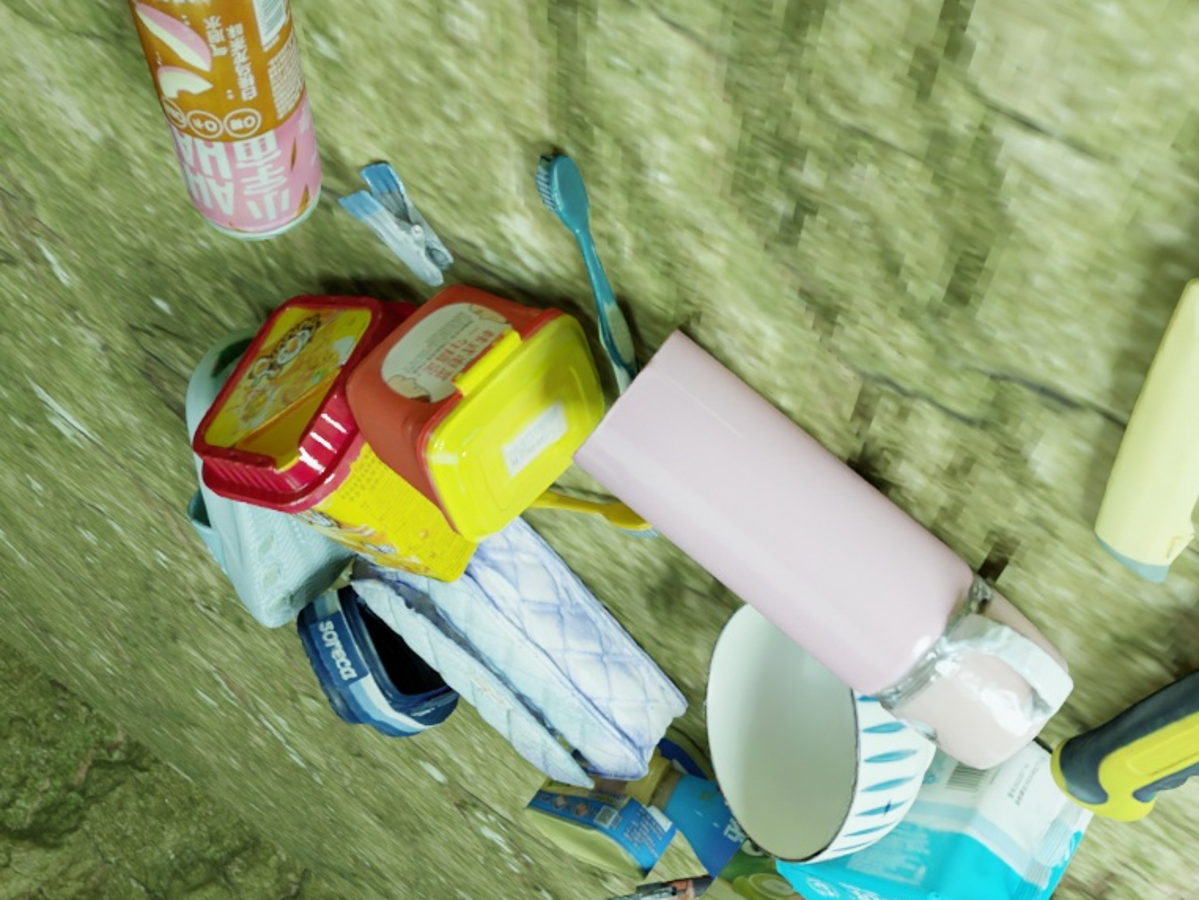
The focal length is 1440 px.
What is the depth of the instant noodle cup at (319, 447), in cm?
71.3
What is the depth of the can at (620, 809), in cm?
92.2
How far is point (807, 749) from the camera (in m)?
0.600
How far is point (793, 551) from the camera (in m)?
0.509
